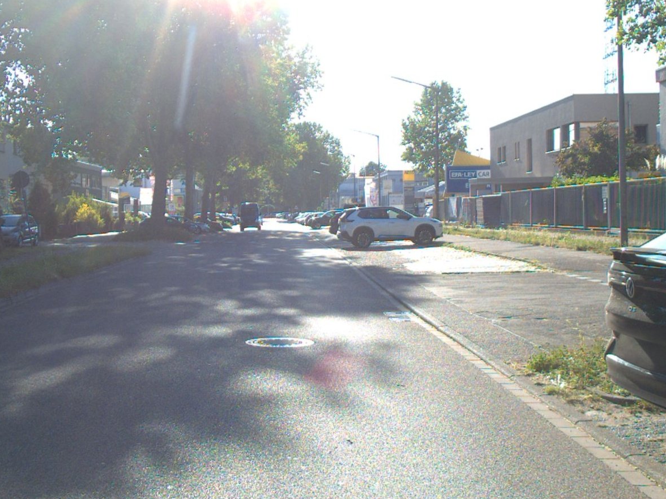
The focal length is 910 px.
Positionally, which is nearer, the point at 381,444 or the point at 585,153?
the point at 381,444

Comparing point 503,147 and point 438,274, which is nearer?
point 438,274

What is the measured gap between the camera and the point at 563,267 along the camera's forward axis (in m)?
22.8

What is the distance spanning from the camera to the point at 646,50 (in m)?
23.3

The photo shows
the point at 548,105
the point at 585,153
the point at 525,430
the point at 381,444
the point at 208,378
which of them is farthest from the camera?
the point at 548,105

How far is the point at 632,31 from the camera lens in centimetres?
2332

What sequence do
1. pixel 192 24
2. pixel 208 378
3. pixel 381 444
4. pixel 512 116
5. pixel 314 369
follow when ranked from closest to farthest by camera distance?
pixel 381 444 < pixel 208 378 < pixel 314 369 < pixel 192 24 < pixel 512 116

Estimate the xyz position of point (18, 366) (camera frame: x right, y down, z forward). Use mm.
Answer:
(-3426, 1212, 9919)

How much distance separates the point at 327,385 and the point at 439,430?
189 centimetres

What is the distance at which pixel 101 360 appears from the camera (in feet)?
32.5

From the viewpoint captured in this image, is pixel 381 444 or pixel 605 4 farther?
pixel 605 4

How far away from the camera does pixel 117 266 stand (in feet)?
94.5

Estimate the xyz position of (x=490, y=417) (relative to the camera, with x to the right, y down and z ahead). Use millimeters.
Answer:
(1236, 1256, 7276)

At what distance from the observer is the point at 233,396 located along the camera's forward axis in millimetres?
7919

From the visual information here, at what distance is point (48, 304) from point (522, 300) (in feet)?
29.1

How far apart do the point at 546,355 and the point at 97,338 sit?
5795 mm

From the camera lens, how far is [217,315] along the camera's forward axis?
47.0 feet

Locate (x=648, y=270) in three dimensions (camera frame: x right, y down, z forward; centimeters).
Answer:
(199, 13, 584)

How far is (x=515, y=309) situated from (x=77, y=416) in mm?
9028

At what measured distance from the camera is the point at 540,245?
30698 mm

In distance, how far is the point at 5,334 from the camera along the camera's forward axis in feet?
42.3

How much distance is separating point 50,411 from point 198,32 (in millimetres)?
45041

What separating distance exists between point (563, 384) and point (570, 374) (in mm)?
433
